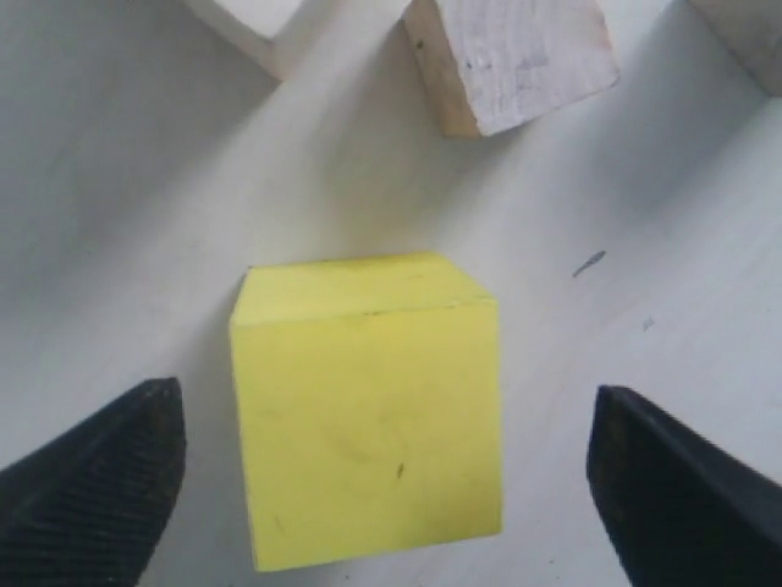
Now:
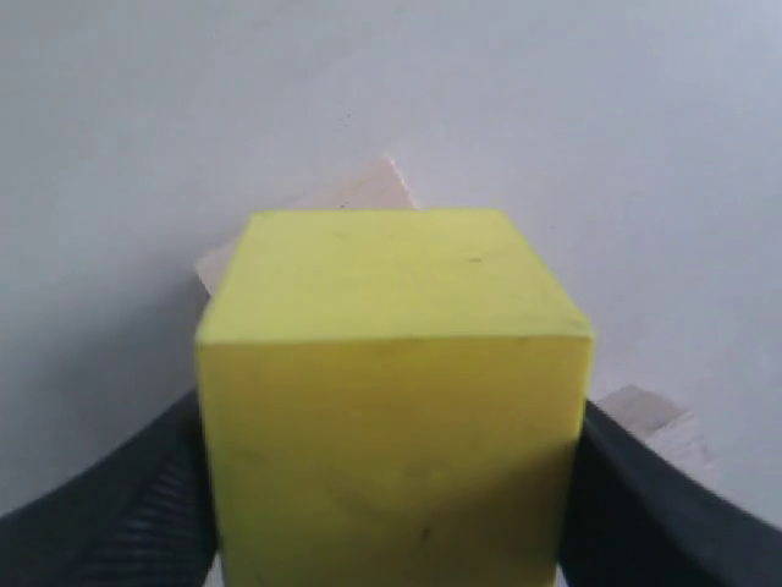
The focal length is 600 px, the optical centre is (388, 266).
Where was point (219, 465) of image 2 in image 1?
on the gripper
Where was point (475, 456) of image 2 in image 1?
moved
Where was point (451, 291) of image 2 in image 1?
moved
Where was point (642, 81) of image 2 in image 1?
out of view
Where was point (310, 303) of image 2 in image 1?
moved
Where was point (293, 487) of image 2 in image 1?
moved
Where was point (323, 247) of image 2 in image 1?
moved
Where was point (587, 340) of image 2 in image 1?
moved
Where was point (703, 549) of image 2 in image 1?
on the gripper
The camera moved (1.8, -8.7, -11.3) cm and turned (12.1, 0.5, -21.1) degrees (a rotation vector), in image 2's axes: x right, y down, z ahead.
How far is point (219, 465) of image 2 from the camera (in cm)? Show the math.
In image 1: it moves with the camera, so can't triangulate
Depth by eye ~ 8.6 cm
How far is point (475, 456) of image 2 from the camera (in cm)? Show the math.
In image 1: it moved, so can't triangulate
Depth by eye ~ 8.9 cm
